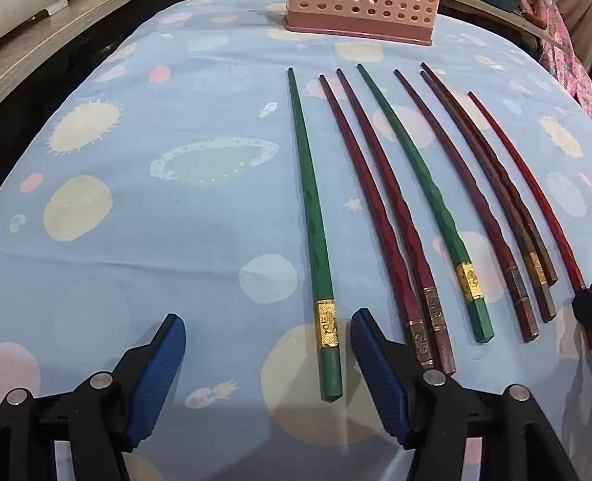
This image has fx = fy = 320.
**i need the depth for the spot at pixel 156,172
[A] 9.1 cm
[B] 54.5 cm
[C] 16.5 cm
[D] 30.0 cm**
[C]

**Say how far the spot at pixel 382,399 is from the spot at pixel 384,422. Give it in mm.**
8 mm

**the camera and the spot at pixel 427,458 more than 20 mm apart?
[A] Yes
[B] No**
[A]

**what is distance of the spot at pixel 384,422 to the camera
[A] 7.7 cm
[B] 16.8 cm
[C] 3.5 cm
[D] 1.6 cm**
[A]

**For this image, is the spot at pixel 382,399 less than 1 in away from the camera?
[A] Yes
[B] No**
[B]

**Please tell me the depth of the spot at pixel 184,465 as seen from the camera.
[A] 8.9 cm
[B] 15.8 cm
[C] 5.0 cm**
[A]

